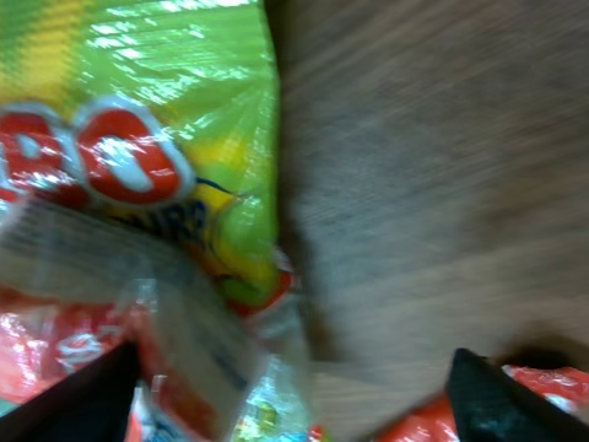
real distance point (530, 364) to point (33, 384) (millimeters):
149
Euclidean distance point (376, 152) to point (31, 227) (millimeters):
79
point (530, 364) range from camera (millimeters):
133
